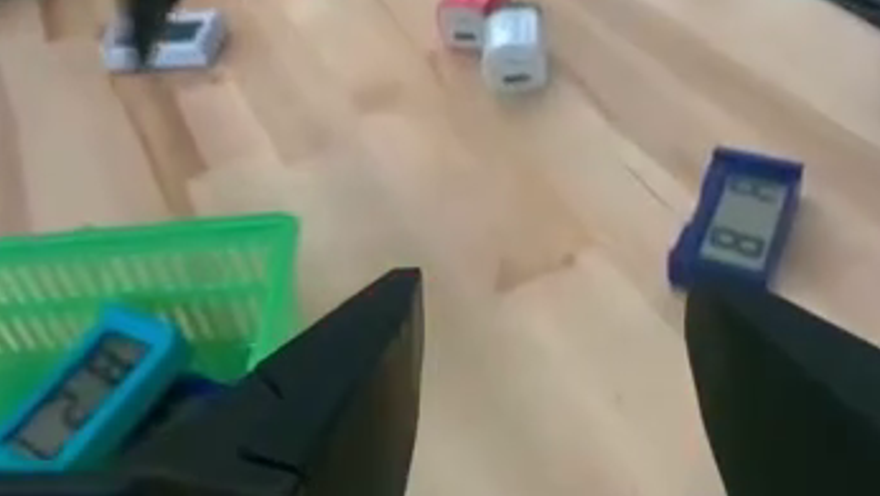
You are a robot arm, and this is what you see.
<question>If the picture loses rows of pixels from its bottom, does the grey display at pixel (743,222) outlast the blue timer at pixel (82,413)?</question>
<answer>yes</answer>
<question>With the origin at the blue timer and x increasing to the right in the image, is the grey display's x coordinate negative or positive?</question>
<answer>positive</answer>
<question>Sorting by position in the frame with the lowest in the image listed first, which of the blue timer or the grey display comes first?</question>
<answer>the blue timer</answer>
<question>Is it wrong to say the blue timer isn't to the left of the grey display?</question>
<answer>yes</answer>
